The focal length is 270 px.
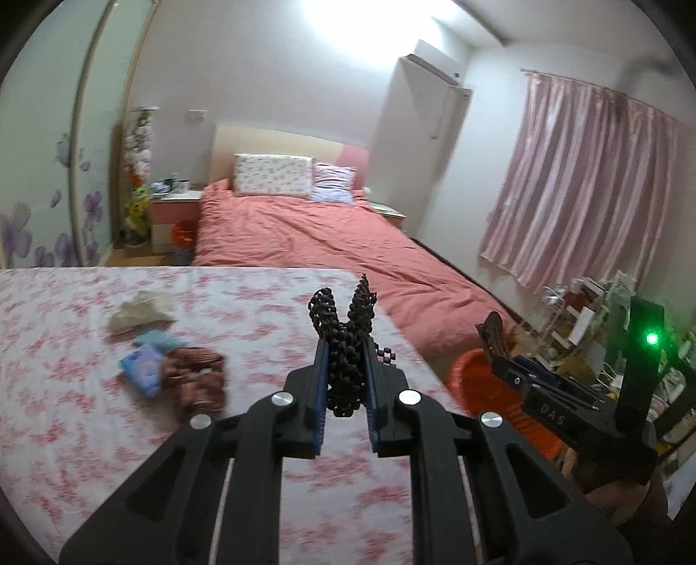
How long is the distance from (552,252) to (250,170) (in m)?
2.726

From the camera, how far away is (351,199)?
7.883ft

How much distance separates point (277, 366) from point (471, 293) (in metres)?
1.262

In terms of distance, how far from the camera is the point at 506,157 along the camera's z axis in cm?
228.8

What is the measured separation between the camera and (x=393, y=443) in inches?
2.70

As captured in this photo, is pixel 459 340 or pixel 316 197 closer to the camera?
pixel 459 340

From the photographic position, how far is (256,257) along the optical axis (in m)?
1.107

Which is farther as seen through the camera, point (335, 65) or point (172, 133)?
point (335, 65)

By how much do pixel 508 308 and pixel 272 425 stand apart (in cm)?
291.7

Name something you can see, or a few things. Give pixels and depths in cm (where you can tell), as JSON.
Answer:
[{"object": "pink floral cloth", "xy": [65, 413]}, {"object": "blue packet", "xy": [142, 367], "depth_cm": 23.4}, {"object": "black beaded band", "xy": [344, 330]}, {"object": "brown scrunchie", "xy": [196, 378], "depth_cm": 23.6}, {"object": "crumpled tissue", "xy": [139, 311], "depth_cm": 29.4}]

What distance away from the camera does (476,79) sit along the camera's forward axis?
2336 mm

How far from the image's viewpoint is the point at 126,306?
0.924 ft

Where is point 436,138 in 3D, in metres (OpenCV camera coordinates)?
(1.098, -1.777, 2.814)

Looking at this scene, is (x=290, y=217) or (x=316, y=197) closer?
(x=290, y=217)

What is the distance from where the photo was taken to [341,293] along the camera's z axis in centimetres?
54.4

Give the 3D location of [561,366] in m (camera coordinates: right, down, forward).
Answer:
(1.606, 0.620, 1.449)

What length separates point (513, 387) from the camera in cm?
17.3

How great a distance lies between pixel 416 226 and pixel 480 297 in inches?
88.14
